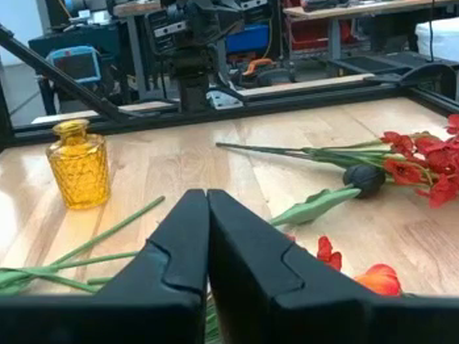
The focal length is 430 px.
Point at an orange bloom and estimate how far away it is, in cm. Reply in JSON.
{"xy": [374, 276], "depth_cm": 29.3}
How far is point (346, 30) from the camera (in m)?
3.426
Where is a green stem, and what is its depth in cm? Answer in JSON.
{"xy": [141, 213], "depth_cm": 48.5}
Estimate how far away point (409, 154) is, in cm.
41.7
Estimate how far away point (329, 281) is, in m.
0.062
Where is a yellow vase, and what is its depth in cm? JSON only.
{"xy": [76, 154], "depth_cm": 49.4}
